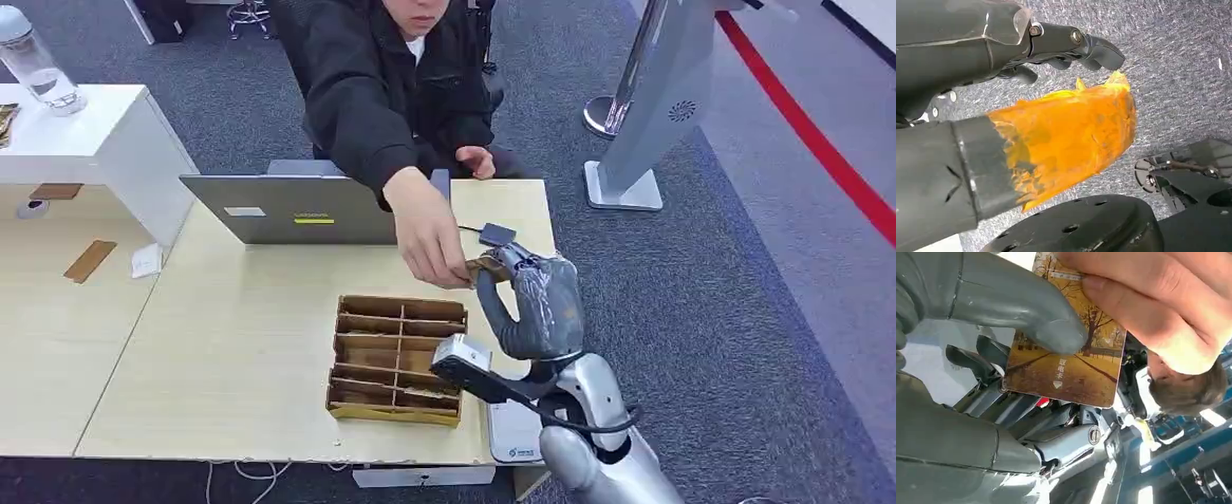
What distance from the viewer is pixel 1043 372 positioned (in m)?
0.122

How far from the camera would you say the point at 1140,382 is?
1.978 meters

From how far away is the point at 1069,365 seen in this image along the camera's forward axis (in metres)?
0.121

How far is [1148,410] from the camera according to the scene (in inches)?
76.34

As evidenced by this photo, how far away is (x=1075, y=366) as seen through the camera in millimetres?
121

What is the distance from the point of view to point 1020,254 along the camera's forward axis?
54.3 cm
